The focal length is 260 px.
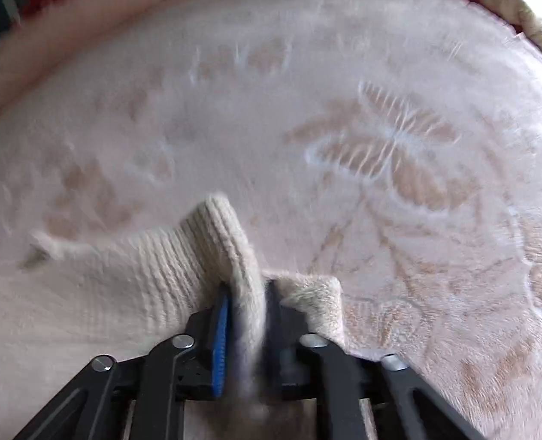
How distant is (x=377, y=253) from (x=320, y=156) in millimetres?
78

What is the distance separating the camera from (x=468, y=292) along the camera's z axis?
0.128 meters

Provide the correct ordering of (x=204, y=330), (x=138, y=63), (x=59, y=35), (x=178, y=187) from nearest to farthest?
(x=204, y=330) < (x=178, y=187) < (x=138, y=63) < (x=59, y=35)

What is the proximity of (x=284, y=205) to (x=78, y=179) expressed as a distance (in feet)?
0.683

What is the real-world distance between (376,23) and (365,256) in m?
0.394

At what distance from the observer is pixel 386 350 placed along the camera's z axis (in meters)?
0.122

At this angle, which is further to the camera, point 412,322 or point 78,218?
point 78,218

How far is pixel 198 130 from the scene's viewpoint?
21.5cm

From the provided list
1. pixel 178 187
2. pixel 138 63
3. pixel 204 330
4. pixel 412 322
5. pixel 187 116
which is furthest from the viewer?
pixel 138 63

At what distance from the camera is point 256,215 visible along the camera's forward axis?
6.49 inches

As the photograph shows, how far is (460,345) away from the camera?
0.374 ft

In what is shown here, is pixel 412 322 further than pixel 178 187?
No

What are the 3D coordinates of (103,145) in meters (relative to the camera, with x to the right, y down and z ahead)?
(-0.174, -0.081, 0.232)

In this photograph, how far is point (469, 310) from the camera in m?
0.123

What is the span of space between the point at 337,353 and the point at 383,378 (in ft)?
0.057

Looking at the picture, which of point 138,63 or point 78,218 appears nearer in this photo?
point 78,218

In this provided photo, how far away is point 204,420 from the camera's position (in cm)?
10.3

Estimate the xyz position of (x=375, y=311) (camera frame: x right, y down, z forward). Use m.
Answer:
(0.058, 0.049, 0.133)

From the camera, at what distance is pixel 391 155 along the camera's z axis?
0.177m

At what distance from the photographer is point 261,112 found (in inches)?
8.50

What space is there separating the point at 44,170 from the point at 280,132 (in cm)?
29.0

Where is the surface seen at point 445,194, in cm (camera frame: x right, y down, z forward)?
(12.2, -1.8, 15.6)

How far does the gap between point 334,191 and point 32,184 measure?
1.125ft
